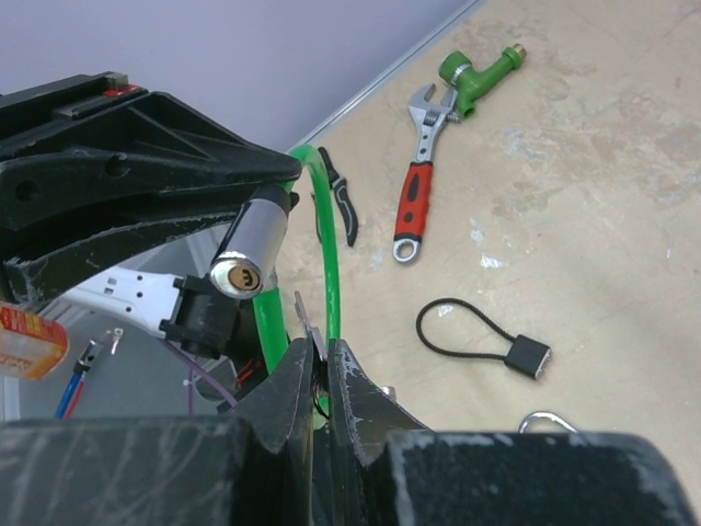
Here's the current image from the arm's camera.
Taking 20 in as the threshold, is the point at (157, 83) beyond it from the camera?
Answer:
yes
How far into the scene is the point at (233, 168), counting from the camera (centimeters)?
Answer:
Its depth is about 20 cm.
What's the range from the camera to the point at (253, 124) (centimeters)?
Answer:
Around 73 cm.
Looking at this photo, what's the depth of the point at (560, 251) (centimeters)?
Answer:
About 49 cm from the camera.
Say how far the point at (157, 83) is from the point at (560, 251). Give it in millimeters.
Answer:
Somewhere around 537 mm.
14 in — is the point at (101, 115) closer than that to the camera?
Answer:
yes
